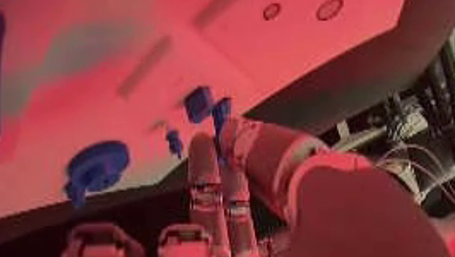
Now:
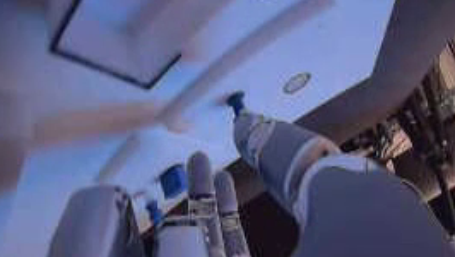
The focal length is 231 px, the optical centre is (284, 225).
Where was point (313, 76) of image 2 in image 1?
[345, 5]
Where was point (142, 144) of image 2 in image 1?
[170, 55]
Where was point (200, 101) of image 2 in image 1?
[238, 7]
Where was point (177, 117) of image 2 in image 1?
[211, 22]
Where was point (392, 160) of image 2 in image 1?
[404, 141]
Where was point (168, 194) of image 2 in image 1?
[193, 117]
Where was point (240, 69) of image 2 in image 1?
out of view
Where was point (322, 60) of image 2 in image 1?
out of view
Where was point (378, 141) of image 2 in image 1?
[391, 121]
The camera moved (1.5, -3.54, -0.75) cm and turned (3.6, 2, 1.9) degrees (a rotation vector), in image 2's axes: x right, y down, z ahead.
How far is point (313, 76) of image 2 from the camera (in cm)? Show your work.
In image 1: (345, 5)
Lens distortion: too large to triangulate
Depth: about 16.9 cm
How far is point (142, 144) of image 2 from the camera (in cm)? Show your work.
In image 1: (170, 55)
Lens distortion: too large to triangulate
Depth: about 12.7 cm
